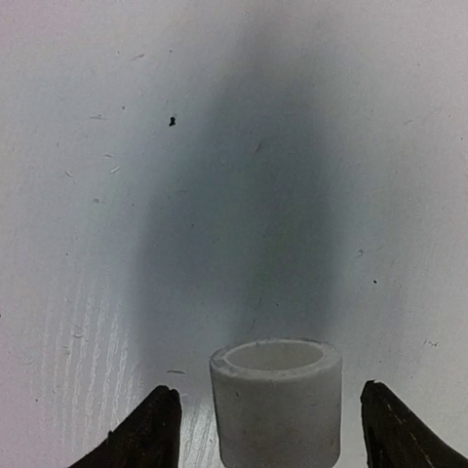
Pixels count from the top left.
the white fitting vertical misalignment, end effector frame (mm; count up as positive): +28
